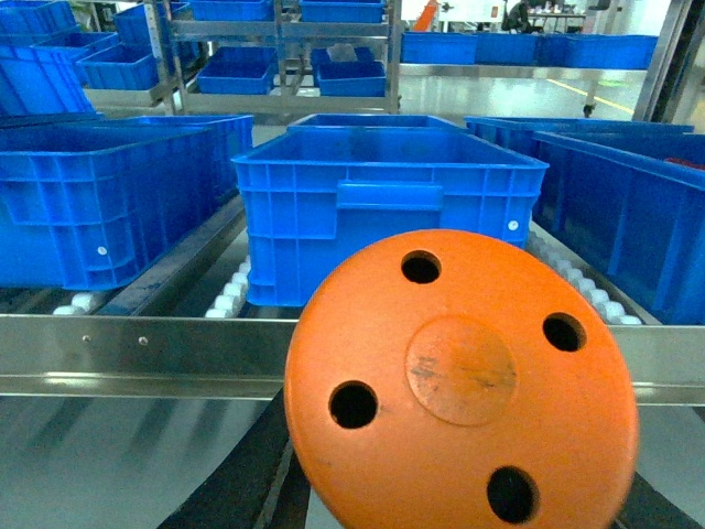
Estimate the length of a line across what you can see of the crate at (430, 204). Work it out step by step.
Actual span ≈ 29.6 cm
Opposite edges: (248, 222), (538, 194)
Span in pixels = √((538 − 248)² + (222 − 194)²) = 291 px
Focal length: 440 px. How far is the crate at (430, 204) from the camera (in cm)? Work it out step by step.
Depth = focal length × actual span / span in pixels = 440 × 29.6 / 291 = 44.8 cm
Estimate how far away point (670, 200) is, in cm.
46.0
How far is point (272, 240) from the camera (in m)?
0.457
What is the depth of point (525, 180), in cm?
44.0
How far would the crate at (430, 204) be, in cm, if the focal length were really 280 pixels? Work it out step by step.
Depth = focal length × actual span / span in pixels = 280 × 29.6 / 291 = 28.5 cm
